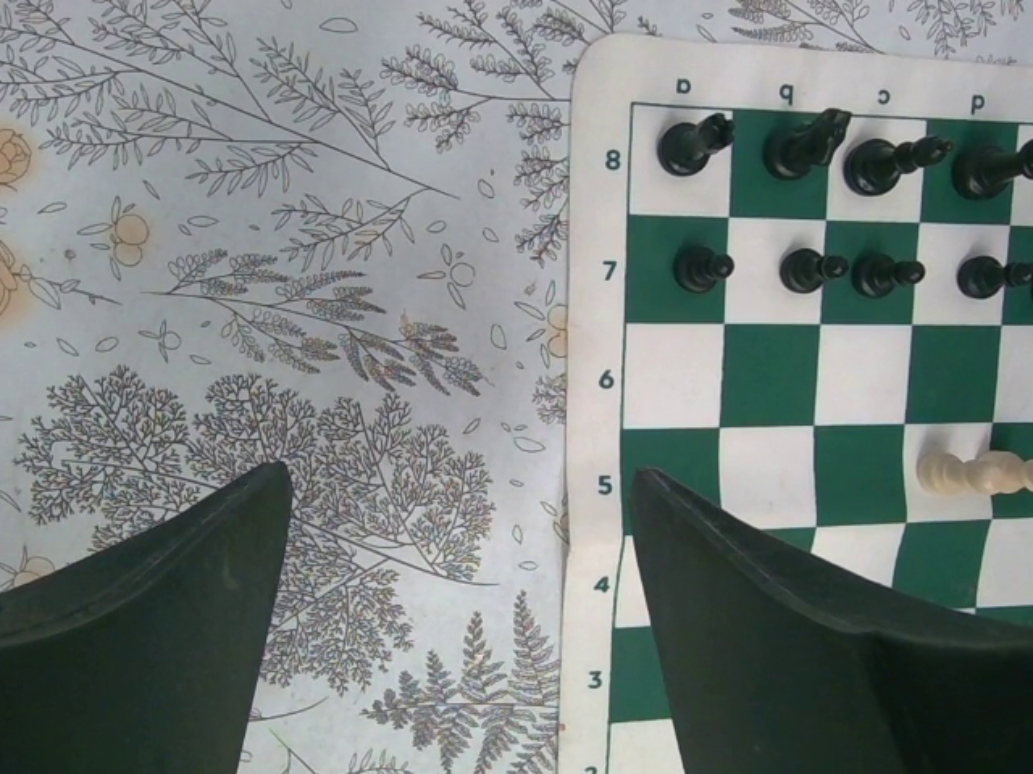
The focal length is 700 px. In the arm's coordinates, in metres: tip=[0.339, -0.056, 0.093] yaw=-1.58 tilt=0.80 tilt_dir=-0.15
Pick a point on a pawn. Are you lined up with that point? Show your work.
Pawn: pixel (809, 266)
Where the gripper would land if it went straight down: (430, 427)
Gap right in the picture ≈ 0.131 m
Gap up in the picture ≈ 0.055 m
Picture right, in the arm's axes = (cos(yaw), sin(yaw)) = (cos(-1.58), sin(-1.58)) = (-0.009, -1.000)
Picture up, in the arm's axes = (-sin(yaw), cos(yaw)) = (1.000, -0.009)
Move = gap right · picture right + gap up · picture up = 0.131 · (-0.009, -1.000) + 0.055 · (1.000, -0.009) = (0.054, -0.131) m
Target = tip + move = (0.339, -0.056) + (0.054, -0.131) = (0.393, -0.187) m
Distance to move = √(0.054² + (-0.131)²) = 0.142 m
Lined up (within 0.02 m)? 0.142 ≥ 0.02, so no
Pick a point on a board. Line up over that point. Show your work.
Board: pixel (780, 394)
Where the gripper would land if it went straight down: (430, 427)
Gap right in the picture ≈ 0.127 m
Gap up in the picture ≈ 0.010 m
Picture right, in the arm's axes = (cos(yaw), sin(yaw)) = (cos(-1.58), sin(-1.58)) = (-0.009, -1.000)
Picture up, in the arm's axes = (-sin(yaw), cos(yaw)) = (1.000, -0.009)
Move = gap right · picture right + gap up · picture up = 0.127 · (-0.009, -1.000) + 0.010 · (1.000, -0.009) = (0.009, -0.127) m
Target = tip + move = (0.339, -0.056) + (0.009, -0.127) = (0.348, -0.183) m
Distance to move = √(0.009² + (-0.127)²) = 0.127 m
Lined up already (within 0.02 m)? 0.127 ≥ 0.02, so no
